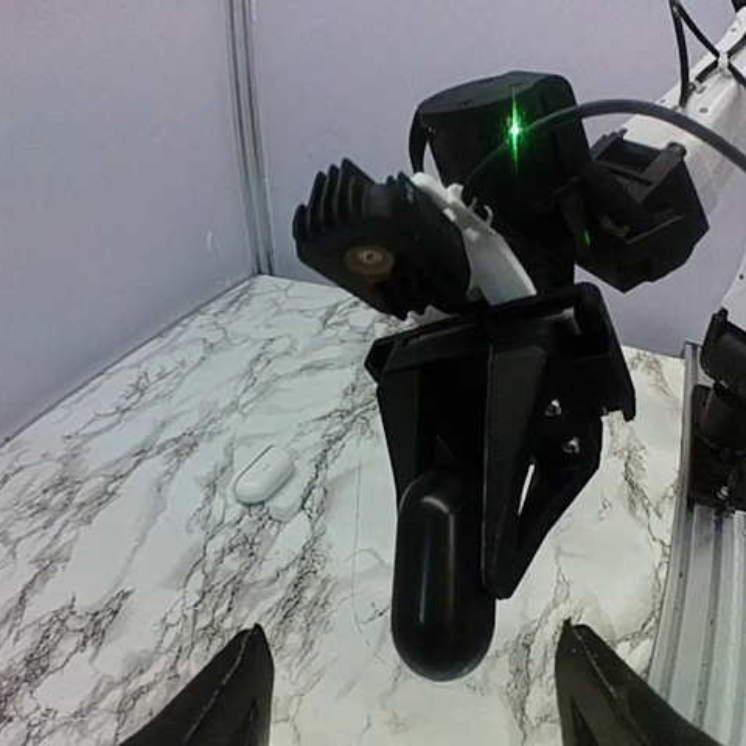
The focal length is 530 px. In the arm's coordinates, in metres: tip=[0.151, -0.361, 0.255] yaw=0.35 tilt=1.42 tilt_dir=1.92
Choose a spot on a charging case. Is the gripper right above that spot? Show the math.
Charging case: at (445, 583)
Where the gripper would land: below the picture
Error right in the picture ~ 0.008 m
Error up in the picture ~ 0.037 m
Picture right, in the arm's axes = (cos(yaw), sin(yaw)) = (cos(0.35), sin(0.35)) = (0.939, 0.343)
Picture up, in the arm's axes = (-sin(yaw), cos(yaw)) = (-0.343, 0.939)
Move = error right * picture right + error up * picture up = 0.008 * (0.939, 0.343) + 0.037 * (-0.343, 0.939) = (-0.005, 0.037) m
Goal = tip + move = (0.151, -0.361) + (-0.005, 0.037) = (0.146, -0.324) m
Length of the move = sqrt((-0.005)**2 + 0.037**2) = 0.037 m
Lined up (within 0.02 m)? 0.037 >= 0.02, so no
